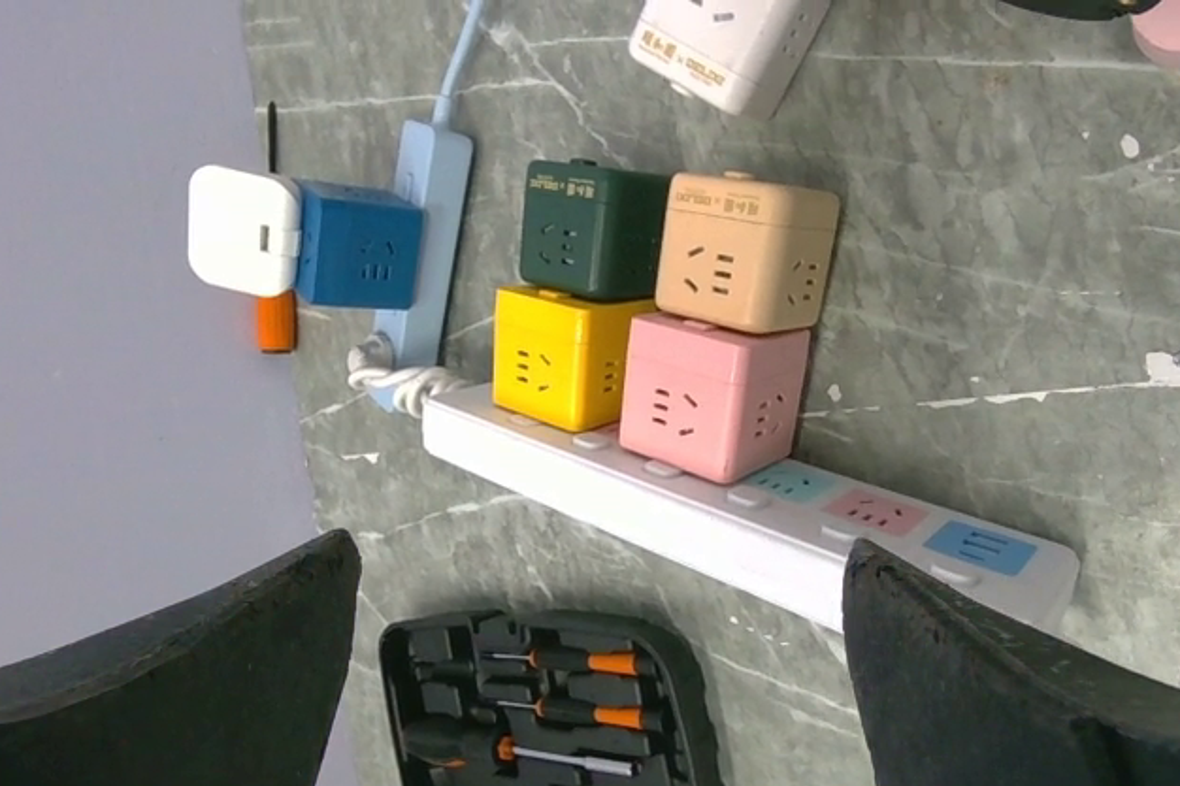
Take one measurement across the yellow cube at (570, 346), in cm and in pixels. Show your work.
True span ≈ 6.1 cm
Edge pixels: (561, 428), (576, 299)
Apparent span = sqrt((576 - 561)^2 + (428 - 299)^2) = 130 px
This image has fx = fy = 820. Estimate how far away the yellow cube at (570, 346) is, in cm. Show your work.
Depth = focal length * true span / apparent span = 820 * 6.1 / 130 = 38.5 cm
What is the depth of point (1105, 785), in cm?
6.6
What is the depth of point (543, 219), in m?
0.38
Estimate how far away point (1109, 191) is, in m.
0.29
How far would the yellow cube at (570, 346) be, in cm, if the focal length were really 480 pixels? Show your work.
Depth = focal length * true span / apparent span = 480 * 6.1 / 130 = 22.5 cm
